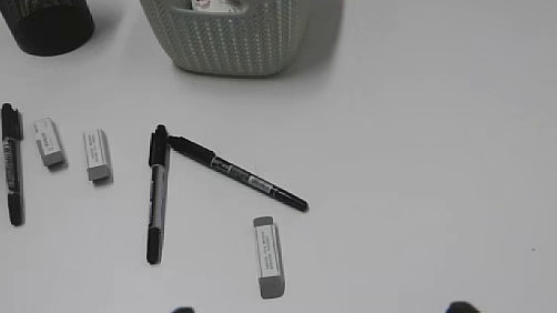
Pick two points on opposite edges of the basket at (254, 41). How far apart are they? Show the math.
Actual span ≈ 13.5 cm
Opposite edges: (153, 31), (304, 31)
Span in the image = 304 - 153 = 151 px
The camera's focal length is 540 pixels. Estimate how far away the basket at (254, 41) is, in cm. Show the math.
Depth = focal length · actual span / span in the image = 540 · 13.5 / 151 = 48.3 cm
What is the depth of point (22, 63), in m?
0.539
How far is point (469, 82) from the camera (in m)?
0.518
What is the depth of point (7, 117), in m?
0.481
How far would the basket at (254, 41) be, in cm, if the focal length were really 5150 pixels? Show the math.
Depth = focal length · actual span / span in the image = 5150 · 13.5 / 151 = 460.4 cm
